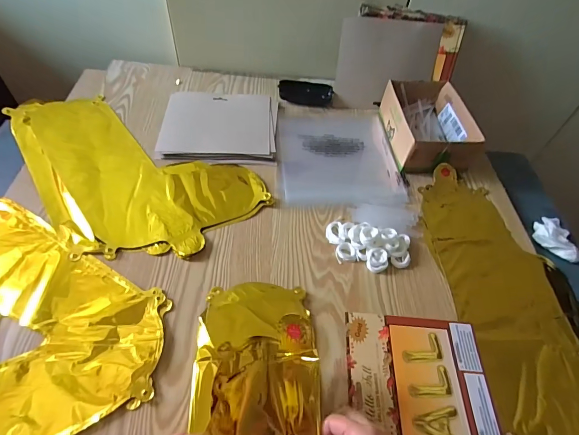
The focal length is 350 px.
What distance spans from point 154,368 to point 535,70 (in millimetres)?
1010

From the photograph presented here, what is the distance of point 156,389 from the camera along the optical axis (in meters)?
0.377

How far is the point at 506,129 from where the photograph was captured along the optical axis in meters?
0.936

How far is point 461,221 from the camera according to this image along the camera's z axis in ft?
1.864

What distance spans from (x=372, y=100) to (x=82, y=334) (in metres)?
0.652

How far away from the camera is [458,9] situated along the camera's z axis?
2.782 feet

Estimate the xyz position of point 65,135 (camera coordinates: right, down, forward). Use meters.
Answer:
(-0.391, -0.144, 0.610)

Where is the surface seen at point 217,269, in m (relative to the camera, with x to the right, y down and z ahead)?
(-0.099, 0.071, 0.478)

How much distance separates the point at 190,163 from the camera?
60.0 centimetres

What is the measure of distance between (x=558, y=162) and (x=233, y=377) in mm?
1540

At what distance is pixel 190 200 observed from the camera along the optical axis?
544 mm

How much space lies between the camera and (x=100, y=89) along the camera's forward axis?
710 millimetres

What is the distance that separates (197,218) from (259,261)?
4.71 inches

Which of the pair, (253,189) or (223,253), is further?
(253,189)

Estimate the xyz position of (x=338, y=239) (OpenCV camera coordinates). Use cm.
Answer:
(7.3, 3.2, 51.5)

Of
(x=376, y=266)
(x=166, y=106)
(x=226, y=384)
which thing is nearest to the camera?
(x=226, y=384)

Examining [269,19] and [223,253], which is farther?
[269,19]

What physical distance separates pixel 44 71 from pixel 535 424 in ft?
4.177

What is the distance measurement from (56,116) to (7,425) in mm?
503

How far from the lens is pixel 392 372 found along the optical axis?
0.408 metres

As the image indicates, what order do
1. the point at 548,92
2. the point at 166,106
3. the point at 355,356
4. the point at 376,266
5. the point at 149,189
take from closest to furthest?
the point at 355,356
the point at 376,266
the point at 149,189
the point at 166,106
the point at 548,92

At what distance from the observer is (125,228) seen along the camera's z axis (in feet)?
1.653

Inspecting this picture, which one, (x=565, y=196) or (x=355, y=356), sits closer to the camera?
(x=355, y=356)
